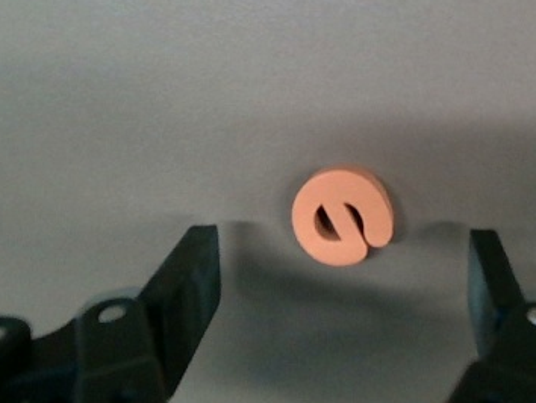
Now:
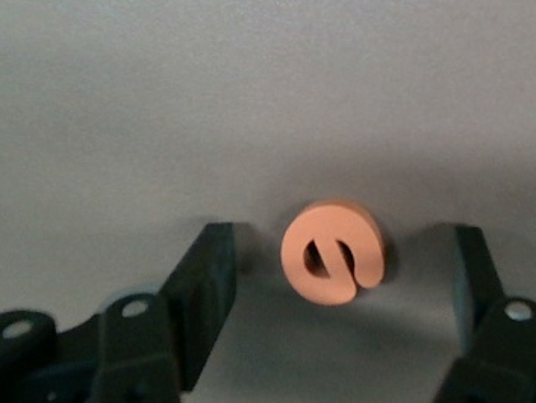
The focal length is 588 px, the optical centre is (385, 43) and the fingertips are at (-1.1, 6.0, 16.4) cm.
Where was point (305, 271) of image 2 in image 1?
[315, 235]
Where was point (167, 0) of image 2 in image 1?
out of view
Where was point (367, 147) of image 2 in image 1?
[369, 113]
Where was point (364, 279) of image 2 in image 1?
[373, 239]
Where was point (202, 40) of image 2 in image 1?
[199, 21]
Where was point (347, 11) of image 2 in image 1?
out of view
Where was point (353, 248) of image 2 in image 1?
[361, 210]
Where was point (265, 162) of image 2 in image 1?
[270, 135]
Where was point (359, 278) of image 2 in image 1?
[369, 237]
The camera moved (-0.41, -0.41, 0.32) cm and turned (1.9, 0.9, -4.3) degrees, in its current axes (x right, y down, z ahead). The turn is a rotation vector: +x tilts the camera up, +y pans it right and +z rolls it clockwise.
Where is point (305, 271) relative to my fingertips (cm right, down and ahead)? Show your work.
Same point in image 1: (315, 235)
Lens distortion: small
With the camera's turn undone = (315, 235) rotated by (-1.9, -0.9, 4.3) degrees = (290, 251)
Parallax in y = 251 - 271 = -20 px
Pixels from centre = 251 - 43 = 208 px
Depth = (focal length * move down - pixels from centre * move ahead) / parallax = (588 * (-0.41) - 208 * 0.32) / (-20) = (-241.08 - 66.56) / (-20) = -307.64 / (-20) = 15.4 cm
Right of the camera = (x - centre x) * depth / focal length = (305 - 385) * 15.4 / 588 = -2.1 cm
Down from the camera = (y - centre y) * depth / focal length = (271 - 43) * 15.4 / 588 = 6.0 cm
Offset = (right, down, depth) - fingertips = (-2.1, 6.0, 15.4) - (-1.1, 6.0, 16.4) = (-1.0, 0.0, -1.0) cm
Would the fingertips close on that exact spot? yes
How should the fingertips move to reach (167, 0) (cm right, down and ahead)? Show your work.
Same point in image 1: out of view, so can't triangulate
Depth by eye: about 16.3 cm
Right of the camera = (x - centre x) * depth / focal length = (167 - 385) * 16.3 / 588 = -6.0 cm
Down from the camera = (y - centre y) * depth / focal length = (0 - 43) * 16.3 / 588 = -1.2 cm
Offset = (right, down, depth) - fingertips = (-6.0, -1.2, 16.3) - (-1.1, 6.0, 16.4) = (-4.9, -7.2, -0.1) cm
Would the fingertips close on that exact spot? no
